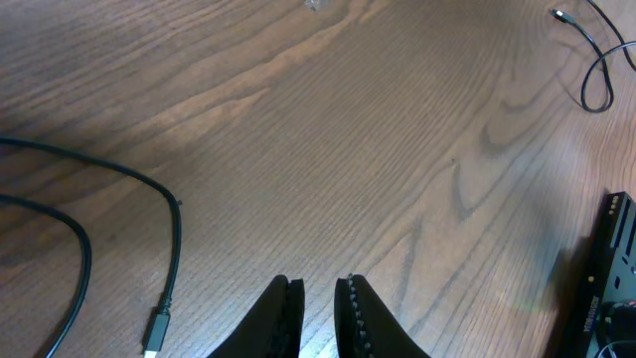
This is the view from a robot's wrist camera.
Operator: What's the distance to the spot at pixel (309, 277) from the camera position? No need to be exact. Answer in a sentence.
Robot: The distance from the camera to the spot at pixel (309, 277) is 0.25 metres.
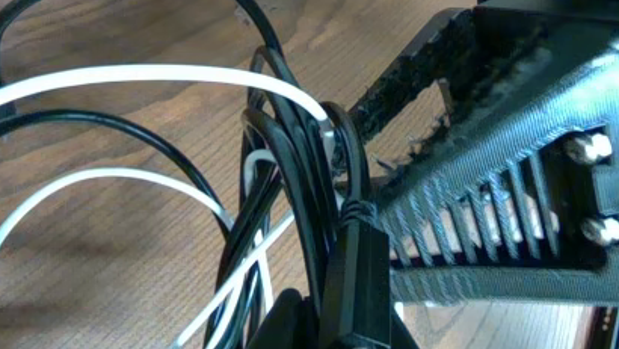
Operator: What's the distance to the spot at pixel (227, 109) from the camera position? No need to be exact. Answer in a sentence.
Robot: The distance from the camera to the spot at pixel (227, 109) is 0.30 metres.
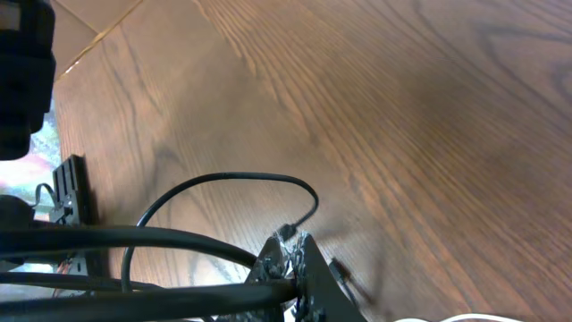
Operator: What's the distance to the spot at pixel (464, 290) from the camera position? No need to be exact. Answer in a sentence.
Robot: The distance from the camera to the spot at pixel (464, 290) is 0.26 metres.
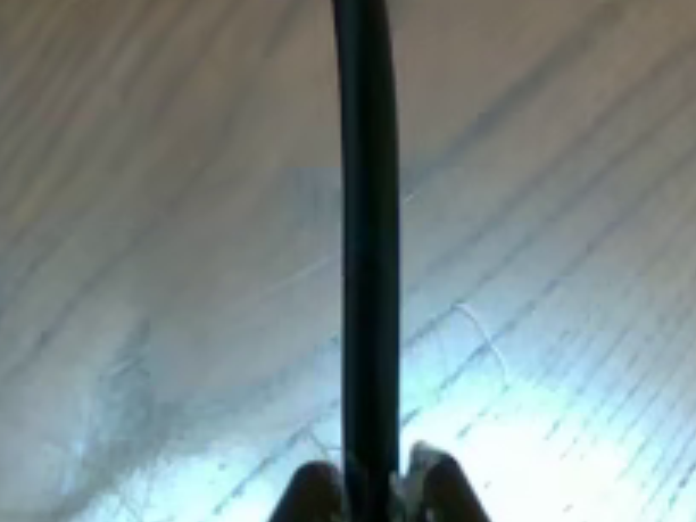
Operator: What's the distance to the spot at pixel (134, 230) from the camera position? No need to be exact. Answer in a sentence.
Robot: The distance from the camera to the spot at pixel (134, 230) is 0.30 metres.
